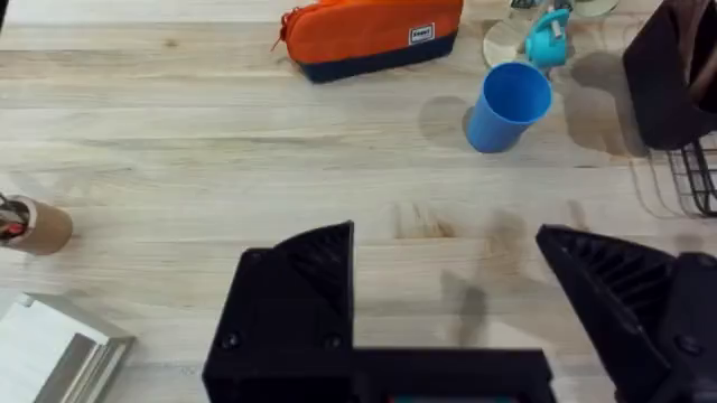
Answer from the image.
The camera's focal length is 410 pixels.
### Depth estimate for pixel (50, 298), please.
~463mm

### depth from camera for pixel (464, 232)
~503mm

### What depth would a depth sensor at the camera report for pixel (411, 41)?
~533mm

